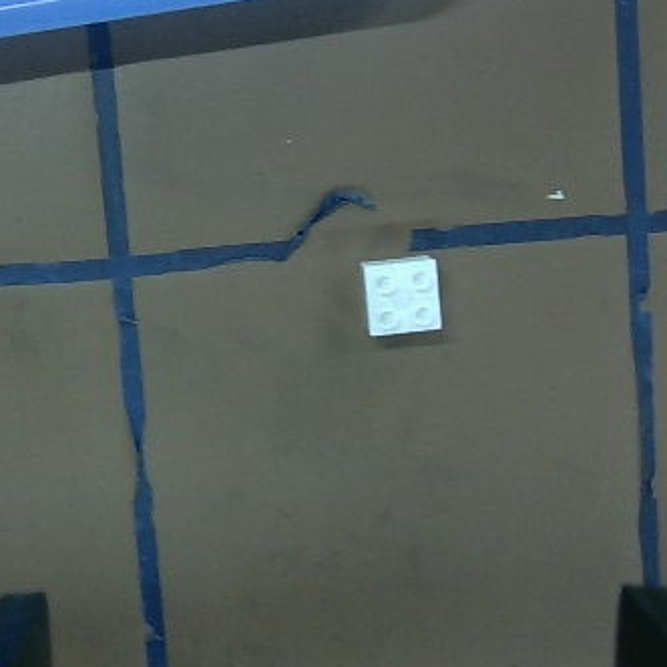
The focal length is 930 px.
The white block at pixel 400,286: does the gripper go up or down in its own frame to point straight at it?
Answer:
Up
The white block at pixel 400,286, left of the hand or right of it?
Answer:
Right
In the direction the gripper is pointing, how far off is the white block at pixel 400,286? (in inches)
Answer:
~10.3in
